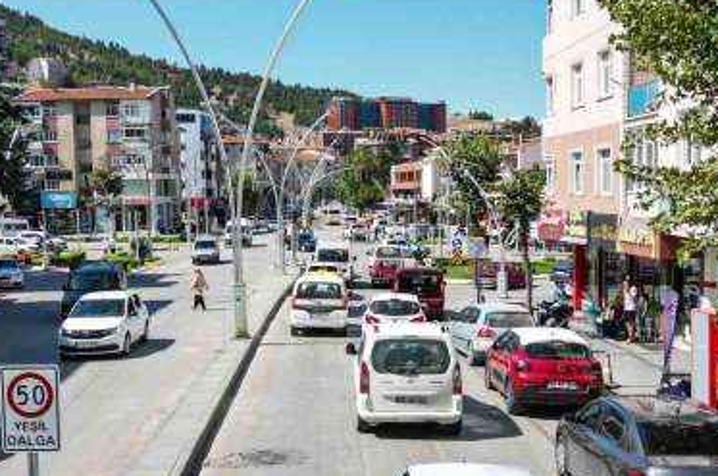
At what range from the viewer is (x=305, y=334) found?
30.8m

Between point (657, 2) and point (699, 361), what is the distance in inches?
256

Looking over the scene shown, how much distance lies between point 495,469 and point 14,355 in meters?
20.3

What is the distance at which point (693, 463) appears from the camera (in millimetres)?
10524

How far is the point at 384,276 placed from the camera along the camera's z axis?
159ft

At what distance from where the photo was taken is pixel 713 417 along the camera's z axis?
11315 millimetres

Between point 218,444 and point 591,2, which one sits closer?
point 218,444

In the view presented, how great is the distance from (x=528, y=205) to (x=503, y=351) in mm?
17380

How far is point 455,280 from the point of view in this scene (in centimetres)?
5665

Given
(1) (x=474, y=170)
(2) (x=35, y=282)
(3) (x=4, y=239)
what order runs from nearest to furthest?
(1) (x=474, y=170) < (2) (x=35, y=282) < (3) (x=4, y=239)

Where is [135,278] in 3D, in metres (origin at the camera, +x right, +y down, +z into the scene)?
(-12.48, 2.26, 55.90)

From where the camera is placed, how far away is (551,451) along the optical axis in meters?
15.6

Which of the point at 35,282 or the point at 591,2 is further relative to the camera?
the point at 35,282

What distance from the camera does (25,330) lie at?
3194 centimetres

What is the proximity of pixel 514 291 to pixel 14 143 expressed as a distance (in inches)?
1690

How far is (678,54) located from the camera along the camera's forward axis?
12.5 metres

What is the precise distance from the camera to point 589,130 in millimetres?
32220

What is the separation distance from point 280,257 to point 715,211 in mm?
53325

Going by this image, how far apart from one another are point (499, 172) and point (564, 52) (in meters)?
11.2

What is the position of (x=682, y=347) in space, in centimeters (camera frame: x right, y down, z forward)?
(855, 293, 2769)

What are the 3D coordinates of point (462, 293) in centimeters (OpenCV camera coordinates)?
(483, 262, 4795)

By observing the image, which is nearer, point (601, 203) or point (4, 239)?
point (601, 203)

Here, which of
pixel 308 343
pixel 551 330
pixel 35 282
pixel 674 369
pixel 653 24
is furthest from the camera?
pixel 35 282
